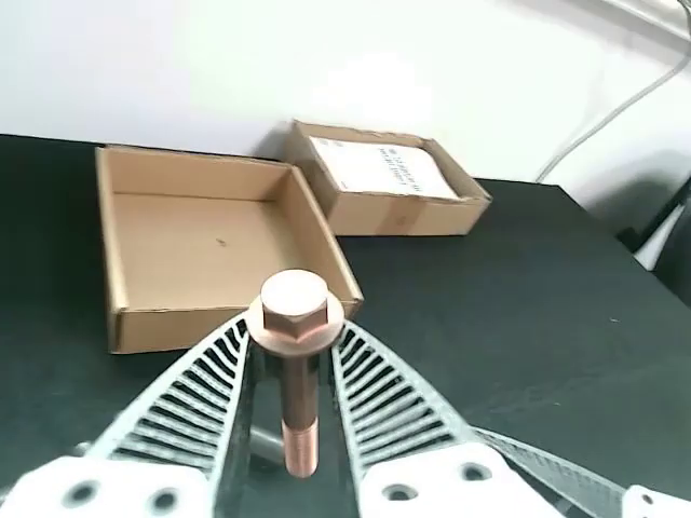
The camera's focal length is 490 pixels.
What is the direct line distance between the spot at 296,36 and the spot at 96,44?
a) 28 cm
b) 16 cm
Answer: b
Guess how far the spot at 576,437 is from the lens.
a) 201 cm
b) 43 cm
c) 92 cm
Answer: b
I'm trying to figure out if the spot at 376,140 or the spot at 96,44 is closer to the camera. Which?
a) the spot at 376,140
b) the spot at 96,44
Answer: b
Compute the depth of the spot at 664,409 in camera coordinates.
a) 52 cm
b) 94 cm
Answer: a
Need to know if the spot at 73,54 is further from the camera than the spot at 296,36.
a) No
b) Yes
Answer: a
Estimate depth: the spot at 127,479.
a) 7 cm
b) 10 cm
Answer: a
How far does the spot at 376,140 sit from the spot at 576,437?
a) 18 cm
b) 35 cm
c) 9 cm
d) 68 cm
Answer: b
